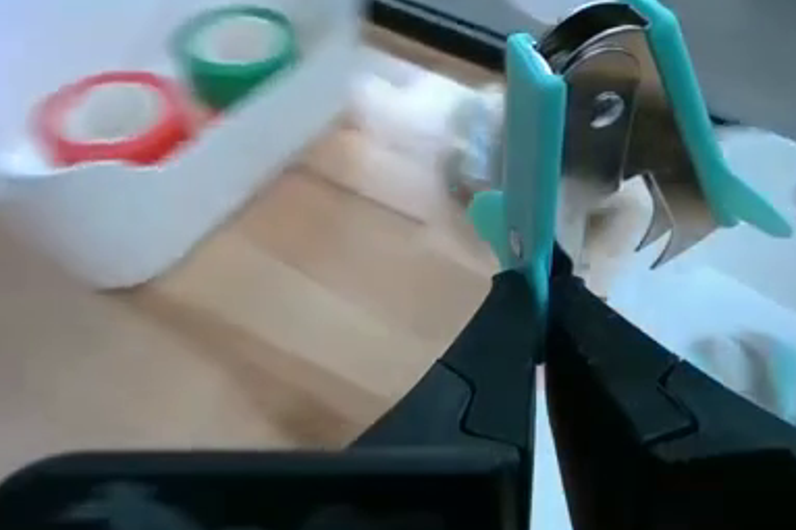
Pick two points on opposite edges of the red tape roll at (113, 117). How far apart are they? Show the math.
True size ≈ 6.7 cm
Edge pixels: (36, 119), (192, 116)
Apparent size = sqrt((192 - 36)^2 + (119 - 116)^2) = 156 px
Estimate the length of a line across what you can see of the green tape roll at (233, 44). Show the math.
True size ≈ 6.1 cm
Edge pixels: (185, 75), (288, 21)
Apparent size = sqrt((288 - 185)^2 + (75 - 21)^2) = 116 px
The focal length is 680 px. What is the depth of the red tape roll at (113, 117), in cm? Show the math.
Distance = focal length * true size / apparent size = 680 * 6.7 / 156 = 29.2 cm
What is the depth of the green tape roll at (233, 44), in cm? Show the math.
Distance = focal length * true size / apparent size = 680 * 6.1 / 116 = 35.8 cm
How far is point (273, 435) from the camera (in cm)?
26.3
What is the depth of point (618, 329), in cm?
8.4
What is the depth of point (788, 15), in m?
2.065
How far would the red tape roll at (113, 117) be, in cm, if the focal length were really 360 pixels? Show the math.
Distance = focal length * true size / apparent size = 360 * 6.7 / 156 = 15.5 cm
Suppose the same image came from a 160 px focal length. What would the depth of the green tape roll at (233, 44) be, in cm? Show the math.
Distance = focal length * true size / apparent size = 160 * 6.1 / 116 = 8.4 cm
